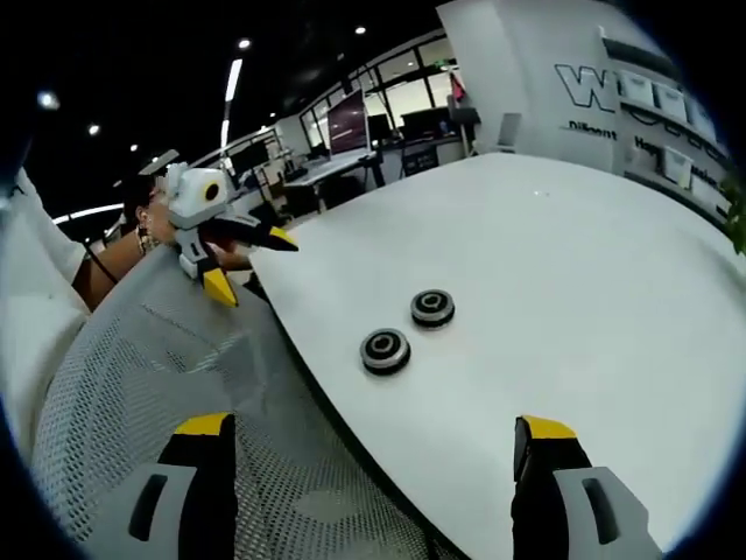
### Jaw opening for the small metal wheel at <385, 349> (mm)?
43

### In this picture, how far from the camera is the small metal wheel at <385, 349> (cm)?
20.2

